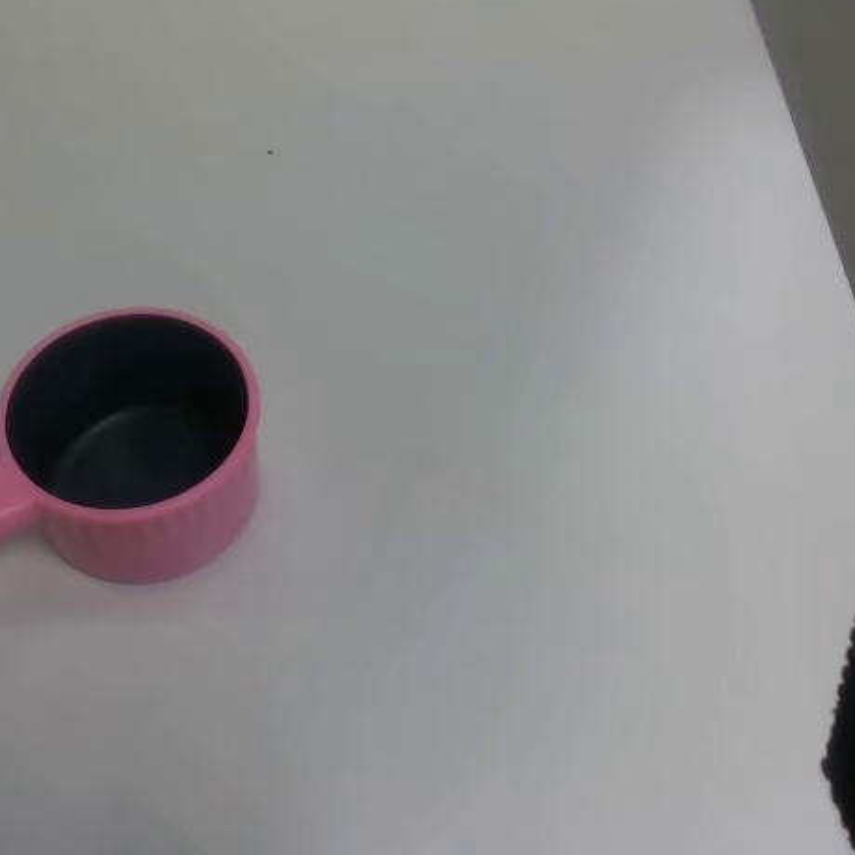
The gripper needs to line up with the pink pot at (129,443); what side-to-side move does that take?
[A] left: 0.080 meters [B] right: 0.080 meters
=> [A]
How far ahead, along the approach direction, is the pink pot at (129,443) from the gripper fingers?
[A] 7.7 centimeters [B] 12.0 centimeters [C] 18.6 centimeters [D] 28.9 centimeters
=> [D]
